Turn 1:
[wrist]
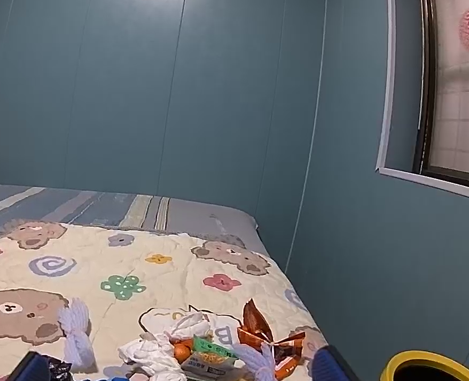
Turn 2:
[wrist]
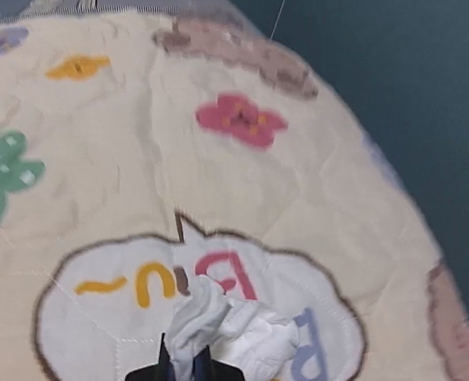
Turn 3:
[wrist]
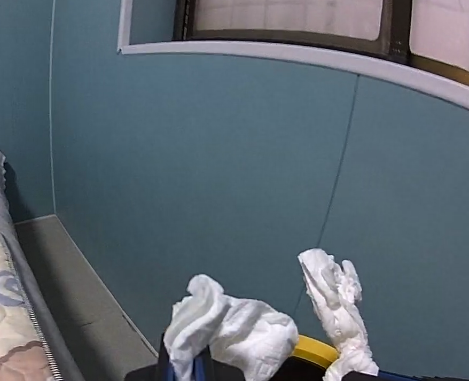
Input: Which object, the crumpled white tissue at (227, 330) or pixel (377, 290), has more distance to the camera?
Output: Pixel (377, 290) sits farther back.
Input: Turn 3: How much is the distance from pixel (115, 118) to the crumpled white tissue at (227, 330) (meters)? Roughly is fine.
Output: Around 0.9 metres, point to point.
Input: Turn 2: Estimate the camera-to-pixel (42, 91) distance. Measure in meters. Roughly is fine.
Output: It's about 0.3 metres away.
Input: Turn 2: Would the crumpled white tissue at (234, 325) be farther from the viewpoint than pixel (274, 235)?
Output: No.
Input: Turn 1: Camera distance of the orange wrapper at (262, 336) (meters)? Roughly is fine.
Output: I'd estimate 0.5 metres.
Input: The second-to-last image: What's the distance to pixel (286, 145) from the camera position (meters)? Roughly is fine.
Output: Estimated at 0.3 metres.
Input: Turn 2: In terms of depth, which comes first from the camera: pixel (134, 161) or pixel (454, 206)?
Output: Pretty sure it's pixel (134, 161).
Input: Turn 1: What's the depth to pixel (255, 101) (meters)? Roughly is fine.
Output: Roughly 1.9 metres.
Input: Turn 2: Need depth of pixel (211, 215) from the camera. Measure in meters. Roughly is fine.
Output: Looks like 0.2 metres.
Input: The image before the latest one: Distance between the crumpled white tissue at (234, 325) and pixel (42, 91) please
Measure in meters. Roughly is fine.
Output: It's about 0.3 metres.
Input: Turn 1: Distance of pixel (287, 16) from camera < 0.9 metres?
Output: No.
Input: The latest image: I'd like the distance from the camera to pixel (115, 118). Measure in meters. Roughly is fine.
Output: The camera is 0.9 metres from pixel (115, 118).
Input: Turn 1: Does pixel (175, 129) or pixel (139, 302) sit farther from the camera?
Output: Probably pixel (175, 129).
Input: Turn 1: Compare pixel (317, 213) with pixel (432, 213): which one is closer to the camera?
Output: Pixel (432, 213), I think.
